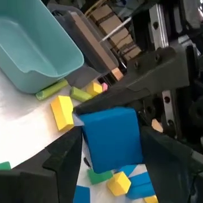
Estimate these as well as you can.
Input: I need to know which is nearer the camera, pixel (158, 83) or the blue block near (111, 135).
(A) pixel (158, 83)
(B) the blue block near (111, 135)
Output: B
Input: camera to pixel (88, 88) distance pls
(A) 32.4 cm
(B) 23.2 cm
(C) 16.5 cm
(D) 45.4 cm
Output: D
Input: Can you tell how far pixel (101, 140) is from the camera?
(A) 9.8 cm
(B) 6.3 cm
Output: A
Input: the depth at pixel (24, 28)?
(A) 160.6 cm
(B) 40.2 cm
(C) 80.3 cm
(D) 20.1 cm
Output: B
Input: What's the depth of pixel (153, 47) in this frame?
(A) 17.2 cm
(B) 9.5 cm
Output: A
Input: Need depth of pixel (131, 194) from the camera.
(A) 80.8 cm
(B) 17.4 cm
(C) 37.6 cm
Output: C
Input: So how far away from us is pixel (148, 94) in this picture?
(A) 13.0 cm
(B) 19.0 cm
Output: A
